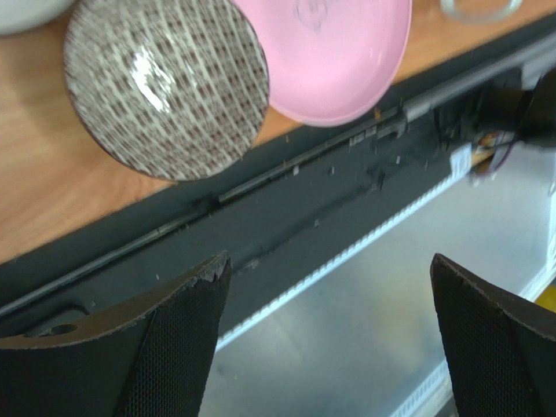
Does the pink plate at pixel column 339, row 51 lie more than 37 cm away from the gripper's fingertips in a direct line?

No

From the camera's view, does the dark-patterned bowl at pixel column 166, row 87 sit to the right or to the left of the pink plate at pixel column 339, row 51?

left

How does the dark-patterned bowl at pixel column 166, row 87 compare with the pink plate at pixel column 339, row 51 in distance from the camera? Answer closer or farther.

closer

